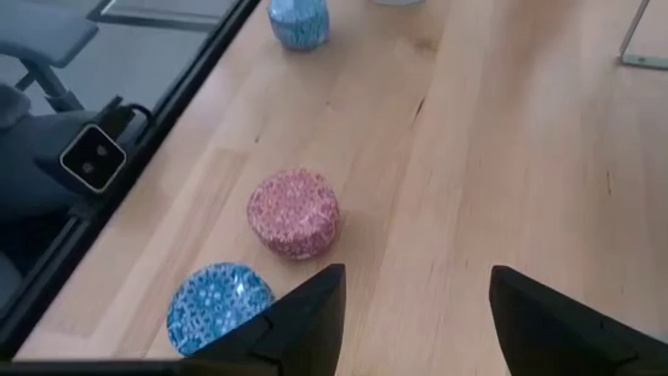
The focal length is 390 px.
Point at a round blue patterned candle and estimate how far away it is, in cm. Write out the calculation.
Location: (303, 23)
Endpoints: (271, 25), (328, 25)
Size in the image = 328 - 271 = 57 px
True size ≈ 5.8 cm
Depth = focal length × true size / size in the image = 390 × 5.8 / 57 = 39.7 cm
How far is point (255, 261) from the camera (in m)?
0.29
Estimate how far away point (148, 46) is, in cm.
163.1
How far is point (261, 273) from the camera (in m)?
0.29
